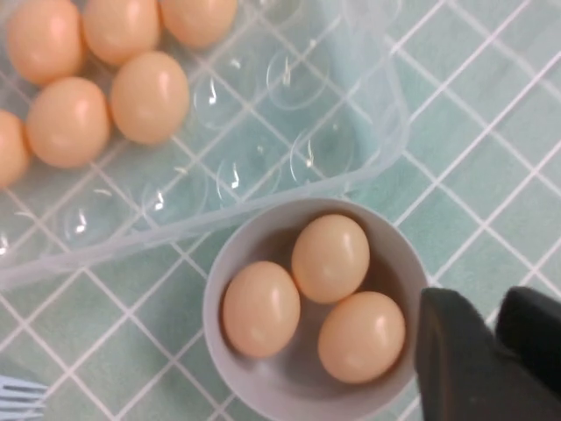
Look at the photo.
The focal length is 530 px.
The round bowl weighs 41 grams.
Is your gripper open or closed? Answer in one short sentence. I can't tell for sure, because only part of the dark gripper is in view at the edge.
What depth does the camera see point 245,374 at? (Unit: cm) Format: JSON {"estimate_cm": 29.3}
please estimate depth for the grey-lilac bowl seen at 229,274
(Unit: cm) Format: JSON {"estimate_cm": 29.9}
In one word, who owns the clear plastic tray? Unknown
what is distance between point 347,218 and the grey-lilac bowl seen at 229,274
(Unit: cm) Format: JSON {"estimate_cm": 7.3}
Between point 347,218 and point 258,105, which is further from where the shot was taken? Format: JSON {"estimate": "point 258,105"}
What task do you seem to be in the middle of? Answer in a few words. Moving eggs between bowl and tray
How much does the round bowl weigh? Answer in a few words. 41 grams
